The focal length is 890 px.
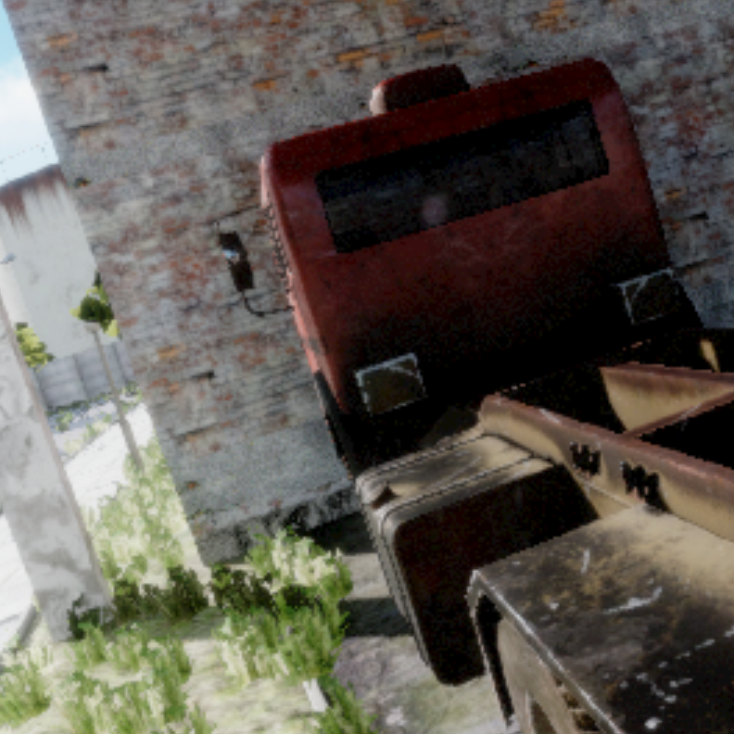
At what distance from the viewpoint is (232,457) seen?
10.4 m

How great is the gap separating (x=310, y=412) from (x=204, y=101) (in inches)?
145

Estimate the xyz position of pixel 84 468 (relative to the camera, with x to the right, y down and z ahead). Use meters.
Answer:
(-7.35, 2.69, 24.87)

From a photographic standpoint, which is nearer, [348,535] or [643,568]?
[643,568]

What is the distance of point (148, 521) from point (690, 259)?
7.66 metres

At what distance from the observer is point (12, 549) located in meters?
15.9

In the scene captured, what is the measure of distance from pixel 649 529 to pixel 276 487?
7.77 metres

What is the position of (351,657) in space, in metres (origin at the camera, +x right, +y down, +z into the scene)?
(-0.07, 2.09, 6.49)

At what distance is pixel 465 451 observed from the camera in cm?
496

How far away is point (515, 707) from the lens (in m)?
3.60

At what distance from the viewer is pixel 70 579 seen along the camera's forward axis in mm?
9483

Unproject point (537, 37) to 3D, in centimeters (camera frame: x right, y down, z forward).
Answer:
(211, -399, 1054)

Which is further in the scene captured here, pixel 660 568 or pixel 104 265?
pixel 104 265

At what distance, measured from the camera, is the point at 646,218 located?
679cm

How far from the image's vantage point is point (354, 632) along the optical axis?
6941 millimetres

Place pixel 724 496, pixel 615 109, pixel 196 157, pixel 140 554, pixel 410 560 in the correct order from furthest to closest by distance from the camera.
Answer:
pixel 140 554
pixel 196 157
pixel 615 109
pixel 410 560
pixel 724 496

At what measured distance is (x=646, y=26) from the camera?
35.1 ft

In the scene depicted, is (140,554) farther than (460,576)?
Yes

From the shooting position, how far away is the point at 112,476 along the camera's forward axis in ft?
69.5

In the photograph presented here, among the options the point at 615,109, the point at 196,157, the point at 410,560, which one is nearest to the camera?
the point at 410,560

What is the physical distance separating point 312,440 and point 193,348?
5.56 ft

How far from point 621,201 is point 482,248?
119 centimetres

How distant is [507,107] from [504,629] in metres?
4.54
